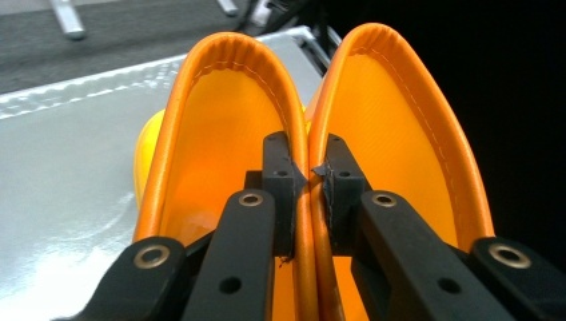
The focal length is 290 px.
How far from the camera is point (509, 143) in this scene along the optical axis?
3.210 feet

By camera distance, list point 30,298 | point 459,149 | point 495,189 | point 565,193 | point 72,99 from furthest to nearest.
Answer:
point 495,189
point 565,193
point 72,99
point 30,298
point 459,149

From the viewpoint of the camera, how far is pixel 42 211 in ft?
0.788

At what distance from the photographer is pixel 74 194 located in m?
0.253

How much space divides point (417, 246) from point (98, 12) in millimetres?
1963

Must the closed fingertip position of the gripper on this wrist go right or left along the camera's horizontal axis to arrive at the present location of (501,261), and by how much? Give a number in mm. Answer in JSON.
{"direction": "right", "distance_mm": 39}

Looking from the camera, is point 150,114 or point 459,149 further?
point 150,114

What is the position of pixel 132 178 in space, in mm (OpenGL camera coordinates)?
(-143, -17, -275)

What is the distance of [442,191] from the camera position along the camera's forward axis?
0.588 feet

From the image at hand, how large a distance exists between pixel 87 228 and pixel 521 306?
28.8 centimetres

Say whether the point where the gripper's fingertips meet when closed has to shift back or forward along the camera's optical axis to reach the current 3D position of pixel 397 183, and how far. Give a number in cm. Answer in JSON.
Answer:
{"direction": "forward", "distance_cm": 8.1}

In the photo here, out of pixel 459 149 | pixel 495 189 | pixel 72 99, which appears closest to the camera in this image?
pixel 459 149

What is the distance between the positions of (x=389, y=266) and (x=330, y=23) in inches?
66.28

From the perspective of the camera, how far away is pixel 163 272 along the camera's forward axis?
0.179ft

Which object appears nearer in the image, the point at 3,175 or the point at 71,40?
the point at 3,175

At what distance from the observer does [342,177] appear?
83mm

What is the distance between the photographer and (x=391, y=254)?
0.192 feet

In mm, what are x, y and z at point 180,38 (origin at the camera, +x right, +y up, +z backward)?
(-581, 696, -1638)

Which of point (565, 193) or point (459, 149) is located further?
point (565, 193)

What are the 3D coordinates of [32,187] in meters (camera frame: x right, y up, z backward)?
(-0.214, -0.023, -0.245)

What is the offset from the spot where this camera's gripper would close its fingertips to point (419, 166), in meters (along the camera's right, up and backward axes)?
(0.083, -0.008, -0.079)

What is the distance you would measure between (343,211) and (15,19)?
193.7cm

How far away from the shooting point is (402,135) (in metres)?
0.191

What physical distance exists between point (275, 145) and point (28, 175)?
259 mm

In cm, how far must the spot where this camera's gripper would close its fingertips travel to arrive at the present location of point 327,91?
2.8

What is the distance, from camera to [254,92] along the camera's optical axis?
0.545ft

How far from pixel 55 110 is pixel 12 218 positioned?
106 millimetres
